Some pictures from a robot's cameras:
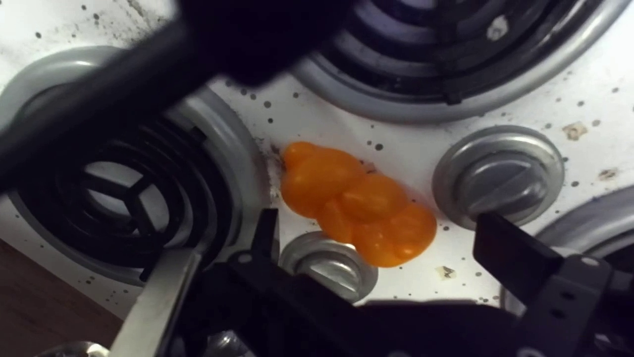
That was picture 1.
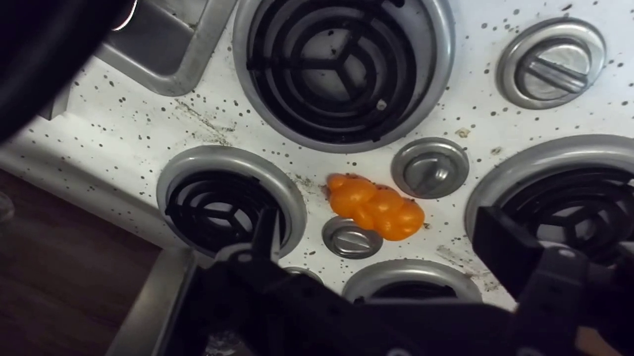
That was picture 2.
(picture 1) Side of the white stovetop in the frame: right.
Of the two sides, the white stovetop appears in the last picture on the left.
